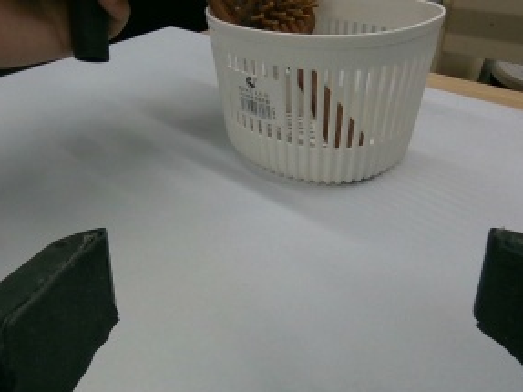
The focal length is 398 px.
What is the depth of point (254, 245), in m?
0.237
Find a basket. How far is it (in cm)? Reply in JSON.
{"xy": [319, 101], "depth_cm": 23.7}
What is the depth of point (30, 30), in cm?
26.7
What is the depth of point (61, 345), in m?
0.067
